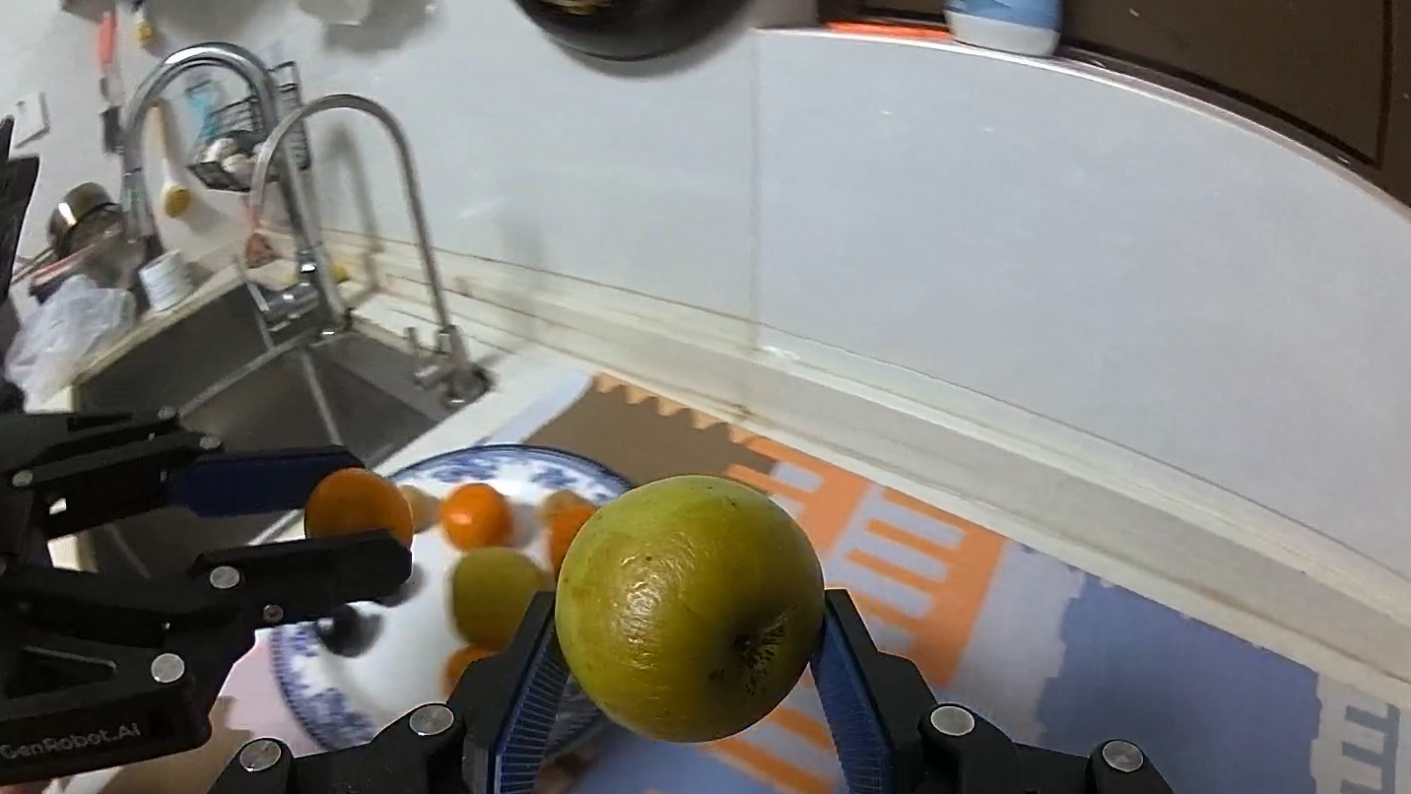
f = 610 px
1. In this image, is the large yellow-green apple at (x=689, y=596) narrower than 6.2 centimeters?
Yes.
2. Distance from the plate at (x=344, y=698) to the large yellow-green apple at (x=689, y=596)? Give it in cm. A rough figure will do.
23 centimeters.
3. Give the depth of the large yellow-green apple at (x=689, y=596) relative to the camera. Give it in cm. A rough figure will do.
9 centimeters.
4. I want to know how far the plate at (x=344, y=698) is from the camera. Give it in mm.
232 millimeters.
